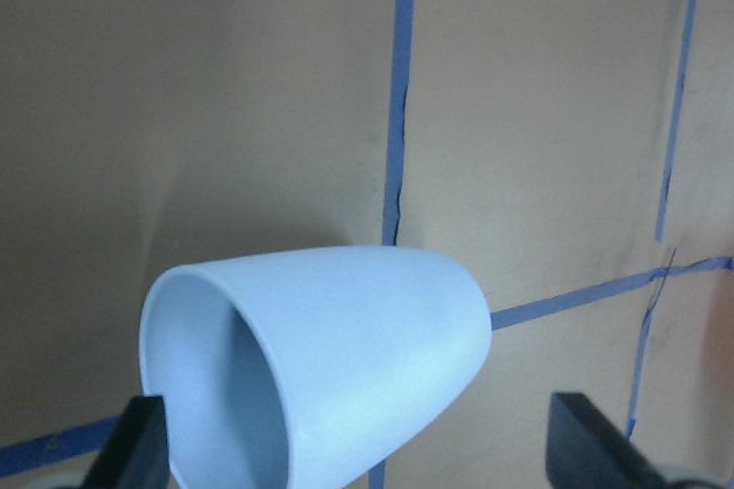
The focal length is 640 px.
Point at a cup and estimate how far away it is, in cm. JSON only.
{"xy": [296, 364], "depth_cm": 15.6}
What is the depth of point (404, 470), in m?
0.305
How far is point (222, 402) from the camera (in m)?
0.209
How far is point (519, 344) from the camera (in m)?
0.343
